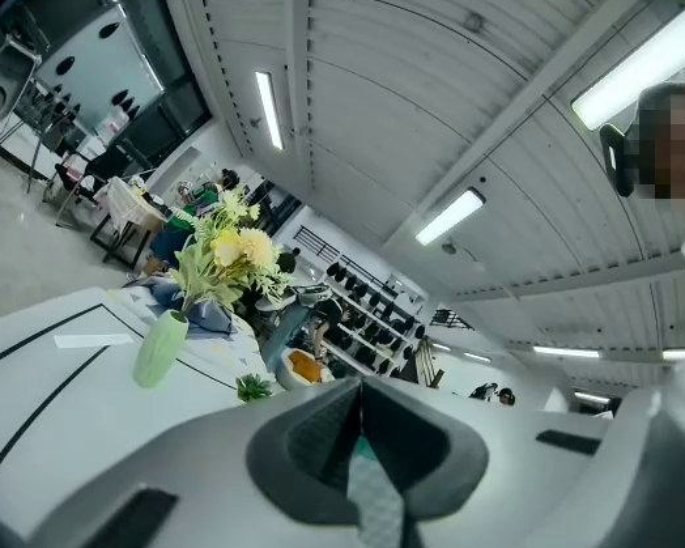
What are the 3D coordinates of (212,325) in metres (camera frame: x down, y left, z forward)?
(0.218, 0.572, 0.772)

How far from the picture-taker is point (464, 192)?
1.46 metres

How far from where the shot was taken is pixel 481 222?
195.2cm

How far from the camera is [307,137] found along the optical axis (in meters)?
2.53

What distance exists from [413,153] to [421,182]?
0.37 m

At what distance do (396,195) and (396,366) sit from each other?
8.654 feet

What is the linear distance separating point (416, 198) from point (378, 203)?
0.73 meters

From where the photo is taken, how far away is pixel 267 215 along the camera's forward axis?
534.4cm

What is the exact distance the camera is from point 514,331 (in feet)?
10.51

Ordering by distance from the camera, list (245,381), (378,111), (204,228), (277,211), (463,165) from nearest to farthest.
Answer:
1. (204,228)
2. (245,381)
3. (463,165)
4. (378,111)
5. (277,211)

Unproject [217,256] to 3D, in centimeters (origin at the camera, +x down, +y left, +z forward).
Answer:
(-2.6, 18.3, 26.7)

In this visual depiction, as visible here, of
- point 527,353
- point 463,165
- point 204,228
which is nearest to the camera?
point 204,228

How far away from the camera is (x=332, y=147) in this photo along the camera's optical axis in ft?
8.11

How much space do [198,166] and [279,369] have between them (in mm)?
3359

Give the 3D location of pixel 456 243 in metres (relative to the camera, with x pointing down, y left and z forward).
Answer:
(-0.442, -1.623, 2.534)

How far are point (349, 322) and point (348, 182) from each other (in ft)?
7.30

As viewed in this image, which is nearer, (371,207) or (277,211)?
(371,207)

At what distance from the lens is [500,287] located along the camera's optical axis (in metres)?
2.58

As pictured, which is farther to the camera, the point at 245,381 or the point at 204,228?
the point at 245,381

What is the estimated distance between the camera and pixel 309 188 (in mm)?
3777

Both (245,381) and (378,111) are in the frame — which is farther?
(378,111)

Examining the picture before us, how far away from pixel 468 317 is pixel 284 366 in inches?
149.57

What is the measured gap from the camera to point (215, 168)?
2984mm
